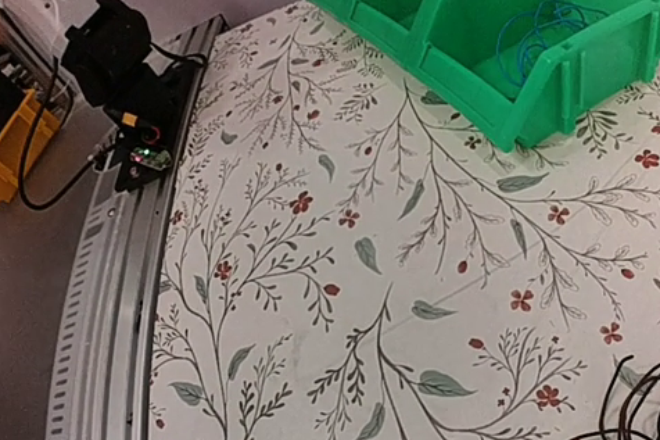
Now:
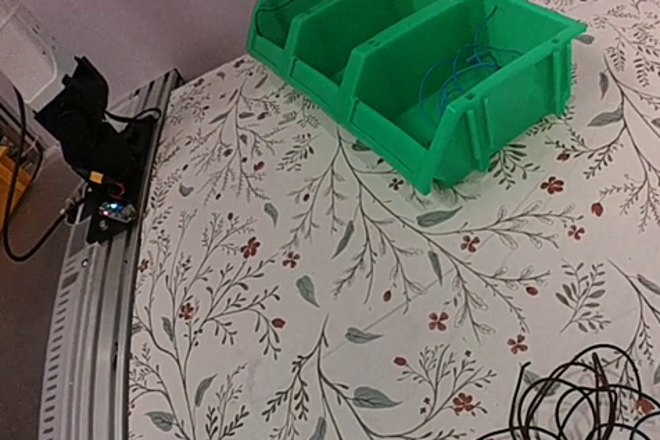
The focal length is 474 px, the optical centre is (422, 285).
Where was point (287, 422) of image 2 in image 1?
[338, 406]
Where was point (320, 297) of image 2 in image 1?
[383, 263]
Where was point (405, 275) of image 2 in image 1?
[484, 245]
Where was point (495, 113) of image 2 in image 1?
[592, 72]
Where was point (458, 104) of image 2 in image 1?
[553, 54]
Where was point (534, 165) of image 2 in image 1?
[627, 136]
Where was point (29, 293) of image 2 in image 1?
[49, 243]
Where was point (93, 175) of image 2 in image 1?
[126, 117]
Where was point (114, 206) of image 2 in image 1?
[147, 152]
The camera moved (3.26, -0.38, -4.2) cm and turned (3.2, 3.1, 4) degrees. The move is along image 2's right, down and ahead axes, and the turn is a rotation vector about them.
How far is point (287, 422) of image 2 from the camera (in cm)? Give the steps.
In image 1: (338, 406)
Lens distortion: too large to triangulate
Depth by eye: about 29.9 cm
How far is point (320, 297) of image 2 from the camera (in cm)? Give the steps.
In image 1: (383, 263)
Lens distortion: small
Without the rotation = (383, 263) rotated by (-3.2, -3.1, -4) degrees = (357, 293)
Shift in x = 357 - 320 = 37 px
Pixels from centre = 357 - 422 = -65 px
Depth = (focal length * move right - pixels from centre * move ahead) / shift = (474 * 3.26 - (-65) * (-4.2)) / 37 = (1545.24 - 273) / 37 = 1272.24 / 37 = 34.4 cm
